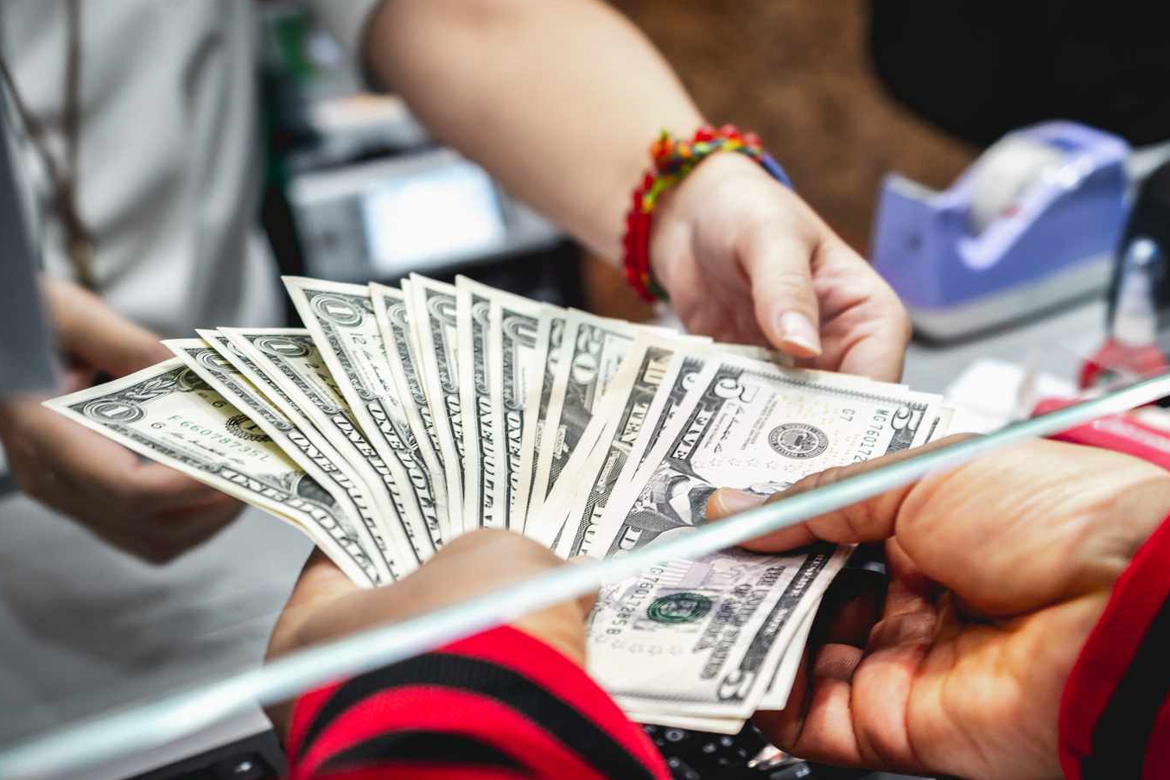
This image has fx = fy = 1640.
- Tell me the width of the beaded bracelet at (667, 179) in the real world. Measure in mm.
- Something like 65 mm.
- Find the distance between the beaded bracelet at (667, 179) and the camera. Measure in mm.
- Somewhere near 579 mm.
